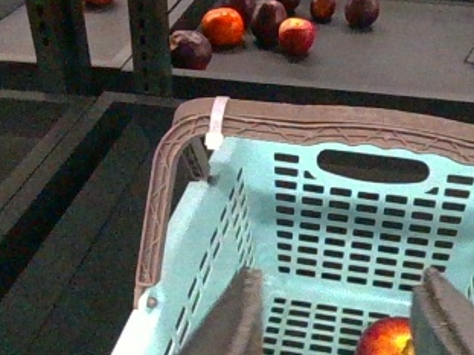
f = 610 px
For a person standing where the camera is and facing the same way, which hand, left or right, is nearer to the basket located at (343, 246)? Return JSON.
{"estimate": "right"}
For someone being photographed and looking back at this camera, is the basket located at (343, 246) on their right or left? Return JSON.
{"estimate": "left"}
